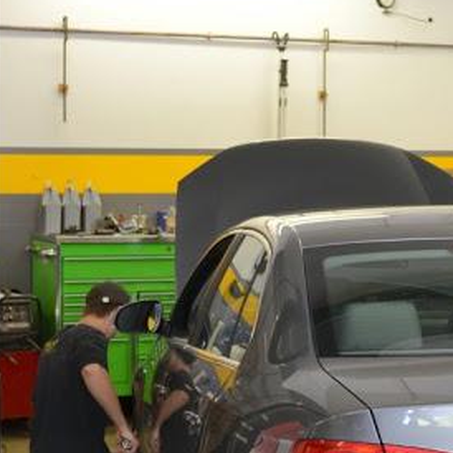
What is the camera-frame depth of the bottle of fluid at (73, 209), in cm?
922.7
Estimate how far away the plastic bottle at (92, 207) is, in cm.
929.7
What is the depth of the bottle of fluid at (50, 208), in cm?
919.5
